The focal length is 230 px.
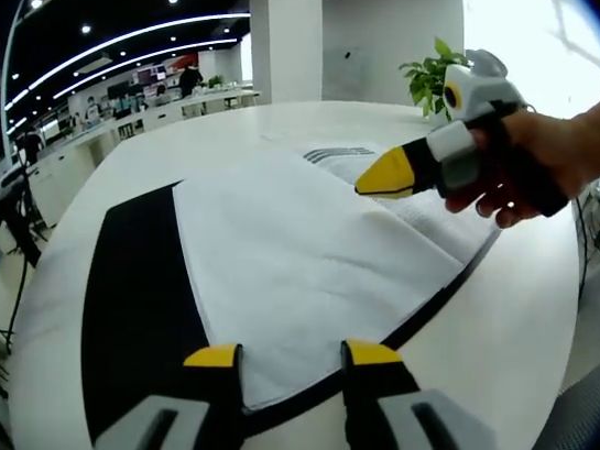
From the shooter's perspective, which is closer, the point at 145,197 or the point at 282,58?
the point at 145,197

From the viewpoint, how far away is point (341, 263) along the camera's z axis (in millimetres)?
168

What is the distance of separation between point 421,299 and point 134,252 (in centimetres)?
25.0

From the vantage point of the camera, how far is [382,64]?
228.4cm

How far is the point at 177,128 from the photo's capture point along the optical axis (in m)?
0.68

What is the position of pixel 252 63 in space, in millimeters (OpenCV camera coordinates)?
(-609, -2195, 2524)

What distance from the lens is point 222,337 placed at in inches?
4.82

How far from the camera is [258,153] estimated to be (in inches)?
14.75

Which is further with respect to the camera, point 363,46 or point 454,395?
point 363,46

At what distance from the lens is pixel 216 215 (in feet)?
0.74

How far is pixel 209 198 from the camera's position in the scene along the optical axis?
0.26m

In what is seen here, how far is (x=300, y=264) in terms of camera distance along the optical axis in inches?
6.65

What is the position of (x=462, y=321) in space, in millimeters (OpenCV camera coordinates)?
(119, 68, 126)

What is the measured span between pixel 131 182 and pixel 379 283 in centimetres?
41.0

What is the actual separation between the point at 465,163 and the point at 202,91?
325.7 cm

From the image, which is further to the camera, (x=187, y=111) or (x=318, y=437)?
(x=187, y=111)

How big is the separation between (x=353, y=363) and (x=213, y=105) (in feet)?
16.52

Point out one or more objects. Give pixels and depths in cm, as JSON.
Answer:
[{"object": "blank page", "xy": [301, 251], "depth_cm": 18.0}]
